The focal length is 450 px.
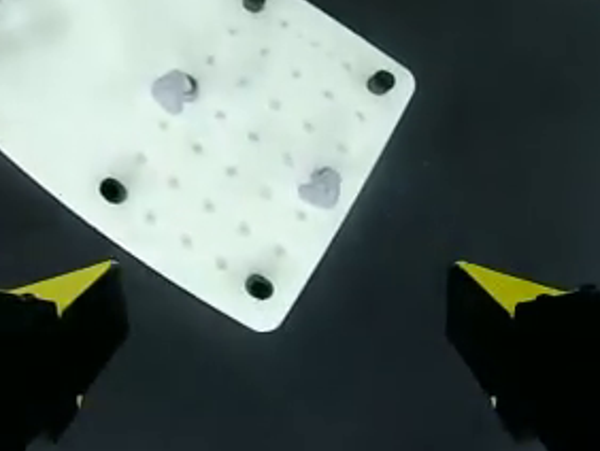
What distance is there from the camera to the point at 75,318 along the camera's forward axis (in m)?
0.08

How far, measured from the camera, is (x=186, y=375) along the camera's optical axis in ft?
0.70

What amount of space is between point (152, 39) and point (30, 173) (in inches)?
3.60

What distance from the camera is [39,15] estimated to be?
0.19 metres

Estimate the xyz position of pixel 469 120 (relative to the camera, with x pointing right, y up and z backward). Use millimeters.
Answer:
(101, 59, -249)

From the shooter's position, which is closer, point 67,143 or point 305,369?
point 67,143

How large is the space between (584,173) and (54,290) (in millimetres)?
315

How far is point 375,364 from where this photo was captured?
23.6 centimetres

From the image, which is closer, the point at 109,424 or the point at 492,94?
the point at 109,424

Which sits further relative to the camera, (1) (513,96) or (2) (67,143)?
(1) (513,96)

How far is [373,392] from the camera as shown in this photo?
9.31 inches

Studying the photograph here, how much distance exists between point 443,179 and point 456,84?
0.06 metres

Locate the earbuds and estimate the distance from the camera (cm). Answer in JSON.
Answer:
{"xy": [167, 92], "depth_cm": 17.4}

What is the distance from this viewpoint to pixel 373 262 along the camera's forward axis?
0.772ft

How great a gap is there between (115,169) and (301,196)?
0.09 m

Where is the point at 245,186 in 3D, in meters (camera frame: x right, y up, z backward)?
(-0.026, 0.019, -0.215)

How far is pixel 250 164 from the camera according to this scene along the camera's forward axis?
0.21m

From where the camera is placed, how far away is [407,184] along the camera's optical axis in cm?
24.0
